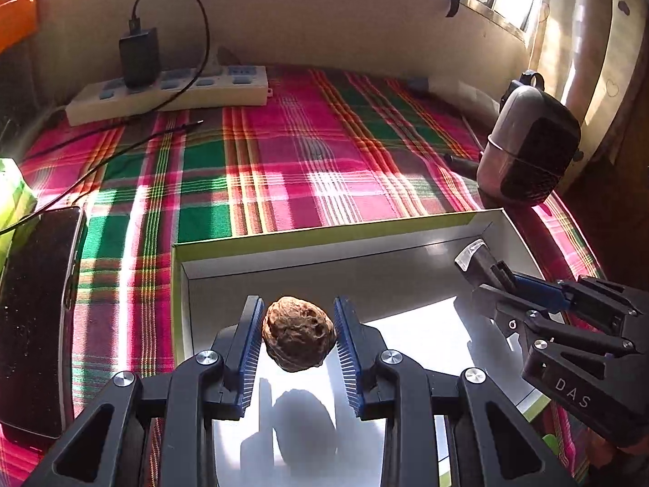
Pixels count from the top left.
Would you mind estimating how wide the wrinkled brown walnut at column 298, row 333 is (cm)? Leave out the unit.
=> 3.0
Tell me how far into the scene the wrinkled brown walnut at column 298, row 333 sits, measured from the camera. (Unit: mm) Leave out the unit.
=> 101
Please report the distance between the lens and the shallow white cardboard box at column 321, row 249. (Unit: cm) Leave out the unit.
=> 16.4
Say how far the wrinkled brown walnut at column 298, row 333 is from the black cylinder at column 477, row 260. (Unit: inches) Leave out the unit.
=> 5.0
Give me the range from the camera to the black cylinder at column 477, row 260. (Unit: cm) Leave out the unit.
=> 15.2
